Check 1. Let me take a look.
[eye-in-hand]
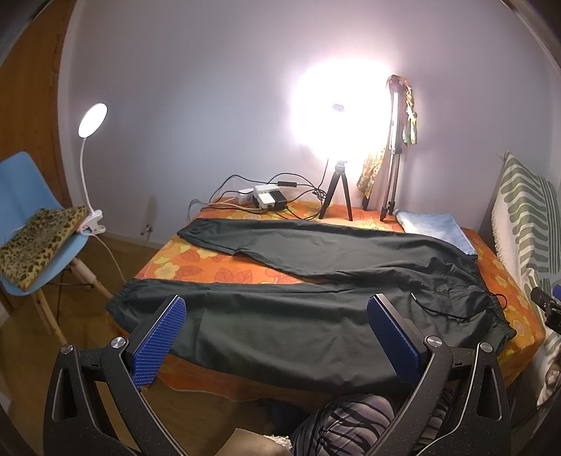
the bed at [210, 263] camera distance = 46.6 centimetres
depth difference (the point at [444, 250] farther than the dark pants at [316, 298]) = 6.7 centimetres
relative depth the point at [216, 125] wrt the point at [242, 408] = 25.8 centimetres
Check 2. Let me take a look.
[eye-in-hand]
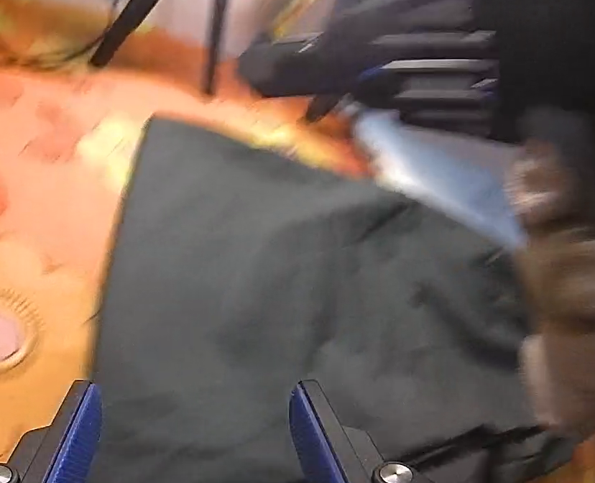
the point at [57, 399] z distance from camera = 14.1 centimetres
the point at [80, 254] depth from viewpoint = 19.1 centimetres
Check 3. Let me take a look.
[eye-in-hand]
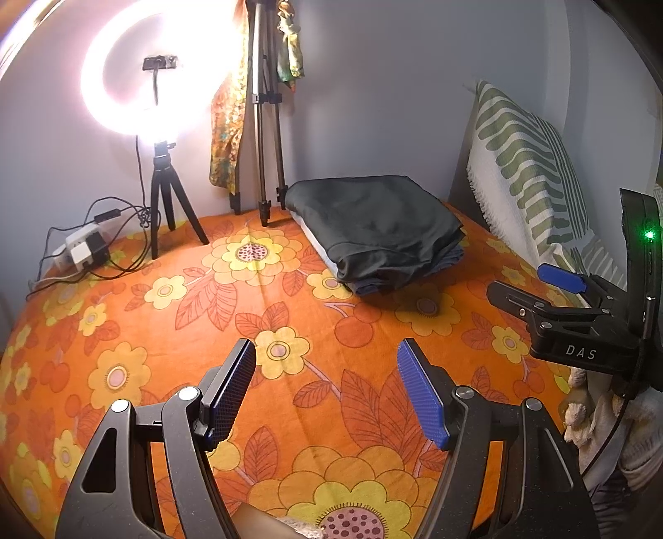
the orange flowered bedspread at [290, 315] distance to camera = 29.1 centimetres
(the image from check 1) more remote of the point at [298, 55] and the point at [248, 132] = the point at [248, 132]
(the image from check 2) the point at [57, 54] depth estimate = 29.1 centimetres
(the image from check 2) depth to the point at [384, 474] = 7.8 centimetres
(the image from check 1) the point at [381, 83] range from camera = 50.8 centimetres
